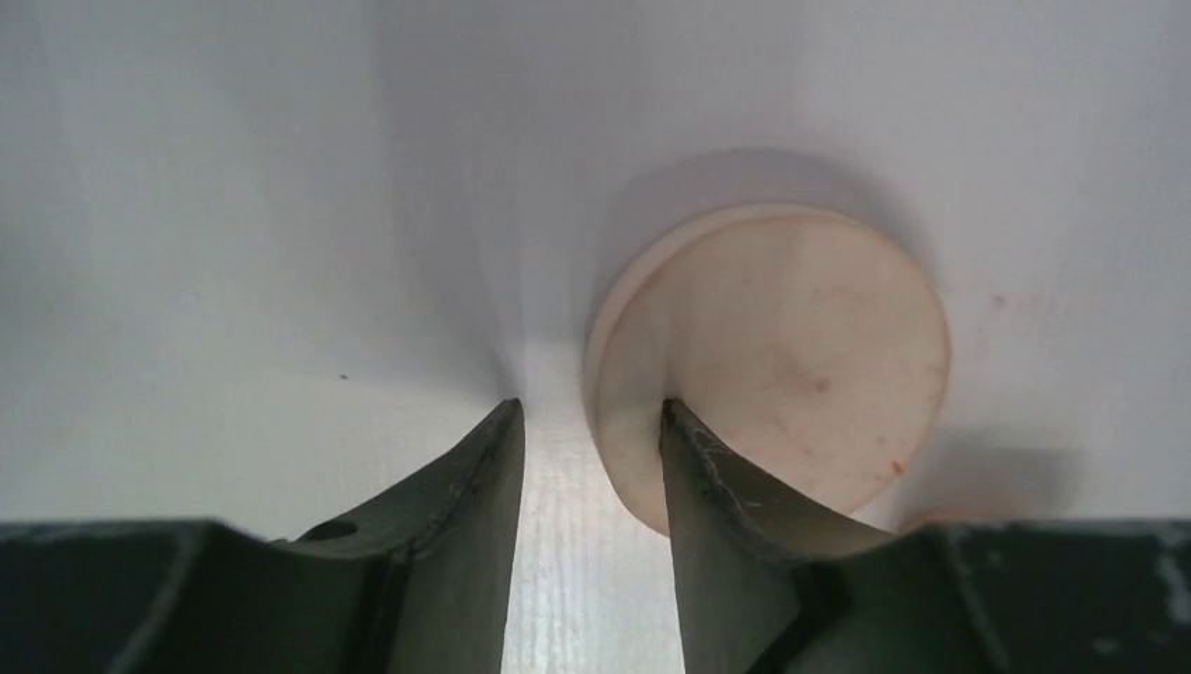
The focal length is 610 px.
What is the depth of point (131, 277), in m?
0.13
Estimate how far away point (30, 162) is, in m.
0.12
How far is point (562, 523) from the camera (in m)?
0.17
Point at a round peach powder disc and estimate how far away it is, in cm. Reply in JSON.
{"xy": [771, 322], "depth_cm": 13.4}
